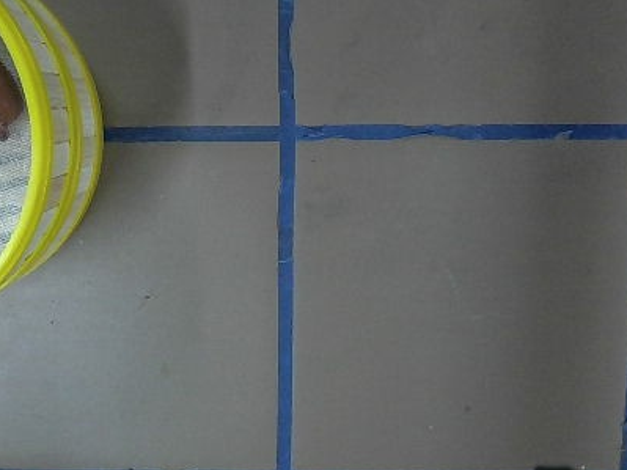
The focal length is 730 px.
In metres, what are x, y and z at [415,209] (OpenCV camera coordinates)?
(0.066, -0.017, 0.486)

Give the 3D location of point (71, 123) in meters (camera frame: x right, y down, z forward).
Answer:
(-0.132, -0.061, 0.391)

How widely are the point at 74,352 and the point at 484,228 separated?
0.287 meters

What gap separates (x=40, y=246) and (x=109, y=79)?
0.123m

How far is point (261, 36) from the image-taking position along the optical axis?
0.461m

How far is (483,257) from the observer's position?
0.494 meters

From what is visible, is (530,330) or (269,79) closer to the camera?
(269,79)

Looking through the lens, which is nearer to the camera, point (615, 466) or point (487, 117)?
point (487, 117)

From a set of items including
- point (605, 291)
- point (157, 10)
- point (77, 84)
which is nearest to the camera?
point (77, 84)

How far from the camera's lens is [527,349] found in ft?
1.662

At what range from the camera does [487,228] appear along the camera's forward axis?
0.491 m

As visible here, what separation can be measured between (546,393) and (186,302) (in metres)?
0.252

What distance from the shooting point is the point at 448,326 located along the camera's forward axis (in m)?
0.500

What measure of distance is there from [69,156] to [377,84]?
0.652 feet

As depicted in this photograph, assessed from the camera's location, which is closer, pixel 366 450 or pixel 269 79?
pixel 269 79

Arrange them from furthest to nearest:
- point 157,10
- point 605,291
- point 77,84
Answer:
point 605,291, point 157,10, point 77,84

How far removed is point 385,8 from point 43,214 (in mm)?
246

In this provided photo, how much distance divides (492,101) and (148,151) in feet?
0.733

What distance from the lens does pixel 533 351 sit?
1.663 ft

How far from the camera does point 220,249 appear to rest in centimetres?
48.2

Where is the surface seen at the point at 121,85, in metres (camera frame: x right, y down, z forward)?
(-0.123, -0.096, 0.460)

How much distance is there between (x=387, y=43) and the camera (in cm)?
46.7

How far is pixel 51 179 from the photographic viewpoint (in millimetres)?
362
